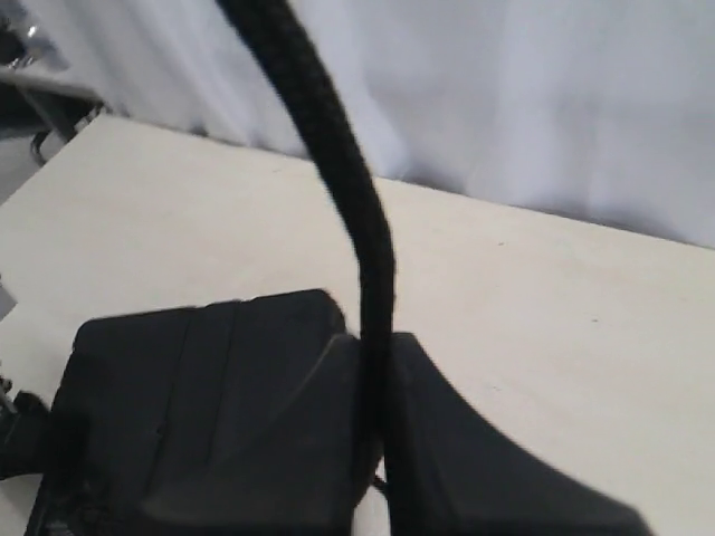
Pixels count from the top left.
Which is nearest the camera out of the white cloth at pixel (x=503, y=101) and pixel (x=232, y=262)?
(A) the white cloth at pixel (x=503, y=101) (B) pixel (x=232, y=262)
(A)

